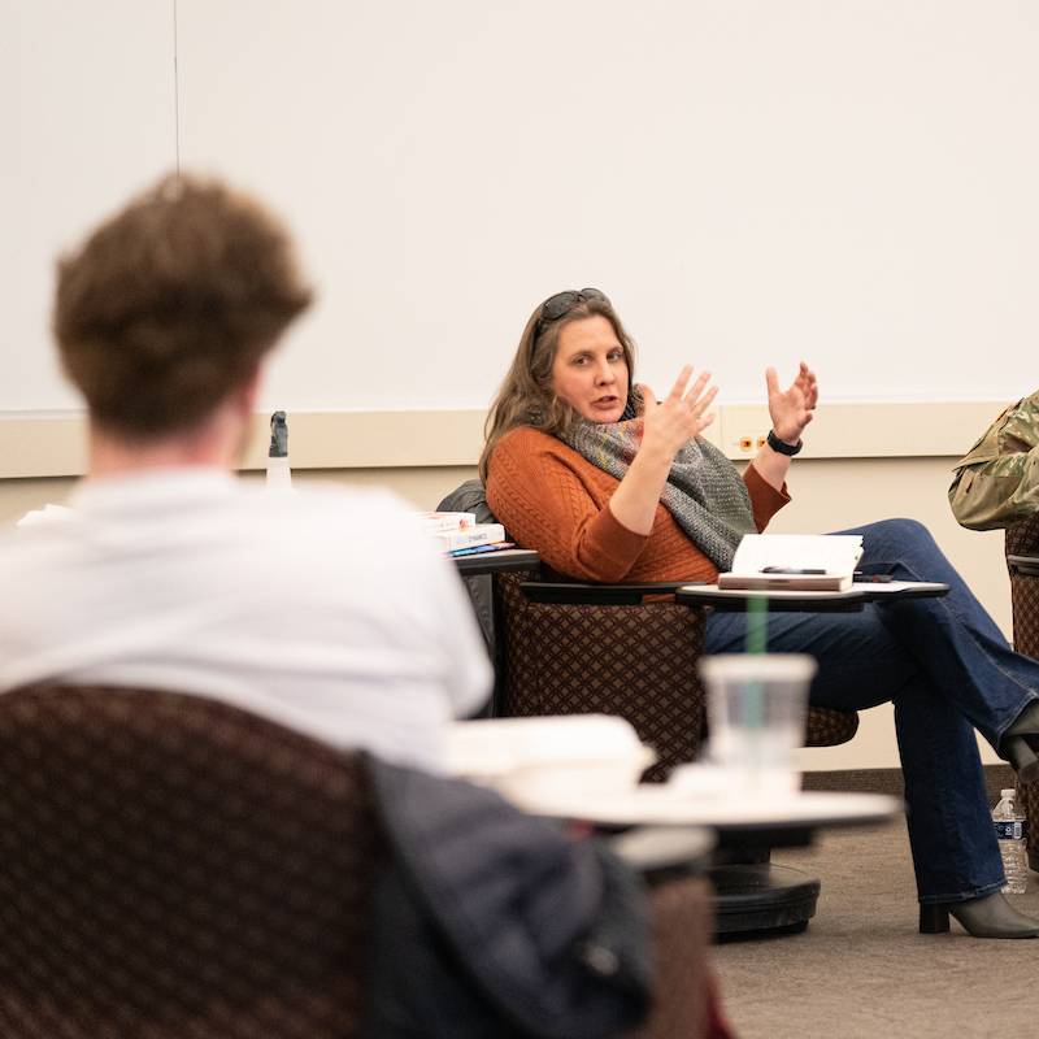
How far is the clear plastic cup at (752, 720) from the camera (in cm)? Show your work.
Opposite edges: (761, 652), (762, 786)
Actual size ≈ 11.5 cm
Size in pixels = sqrt((762 - 761)^2 + (786 - 652)^2) = 134 px
Focal length ≈ 3900 px
Depth = focal length * actual size / size in pixels = 3900 * 11.5 / 134 = 334.7 cm
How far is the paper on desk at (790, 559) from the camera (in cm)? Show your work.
Opposite edges: (732, 561), (858, 563)
Actual size ≈ 22.2 cm
Size in pixels = sqrt((858 - 732)^2 + (563 - 561)^2) = 126 px
Depth = focal length * actual size / size in pixels = 3900 * 22.2 / 126 = 687.1 cm
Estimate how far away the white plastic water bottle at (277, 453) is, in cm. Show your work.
Opposite edges: (275, 410), (278, 487)
Actual size ≈ 14.0 cm
Size in pixels = sqrt((278 - 275)^2 + (487 - 410)^2) = 77 px
Depth = focal length * actual size / size in pixels = 3900 * 14.0 / 77 = 709.1 cm
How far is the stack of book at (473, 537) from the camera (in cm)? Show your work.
Opposite edges: (431, 533), (506, 533)
Actual size ≈ 13.5 cm
Size in pixels = 506 - 431 = 75 px
Depth = focal length * actual size / size in pixels = 3900 * 13.5 / 75 = 702.0 cm
